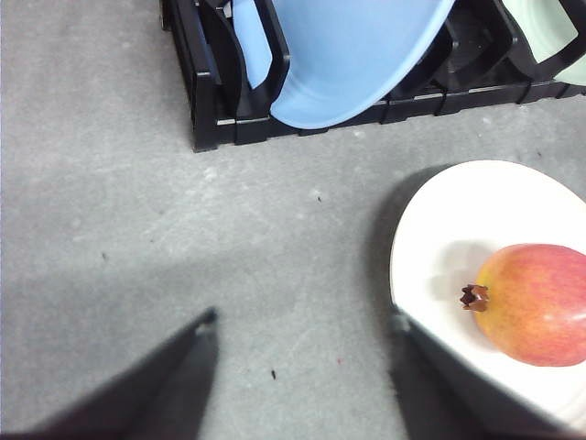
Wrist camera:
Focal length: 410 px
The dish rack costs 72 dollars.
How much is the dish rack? The dish rack costs 72 dollars.
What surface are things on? A speckled gray surface
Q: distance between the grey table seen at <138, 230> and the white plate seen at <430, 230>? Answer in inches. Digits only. 8.1
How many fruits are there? There is one fruit.
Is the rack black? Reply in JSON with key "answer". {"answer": "yes"}
